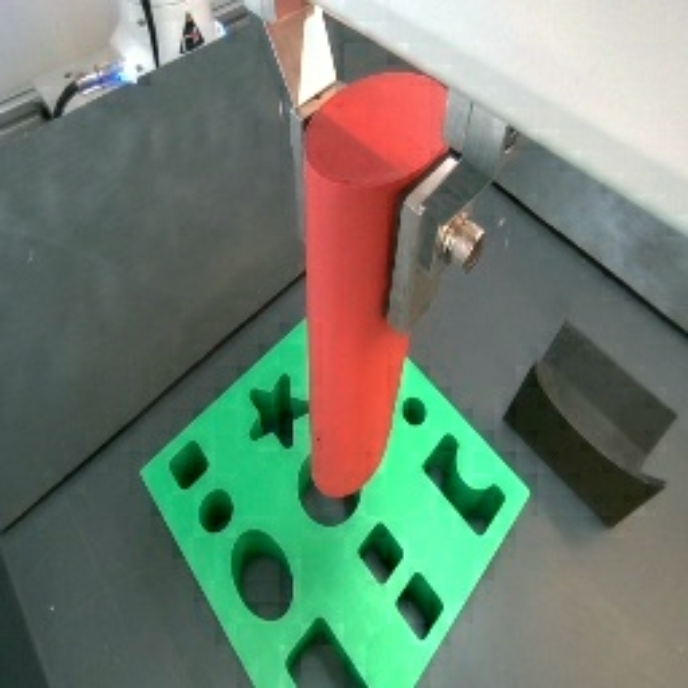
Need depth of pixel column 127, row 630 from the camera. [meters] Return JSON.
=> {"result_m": 0.338}
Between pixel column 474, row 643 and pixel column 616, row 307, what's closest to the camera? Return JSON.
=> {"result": "pixel column 474, row 643"}
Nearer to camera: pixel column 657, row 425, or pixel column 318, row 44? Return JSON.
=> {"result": "pixel column 318, row 44"}
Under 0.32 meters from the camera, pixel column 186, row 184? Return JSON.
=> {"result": false}
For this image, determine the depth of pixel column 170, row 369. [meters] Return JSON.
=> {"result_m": 0.432}
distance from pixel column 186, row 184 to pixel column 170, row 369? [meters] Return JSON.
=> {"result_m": 0.143}
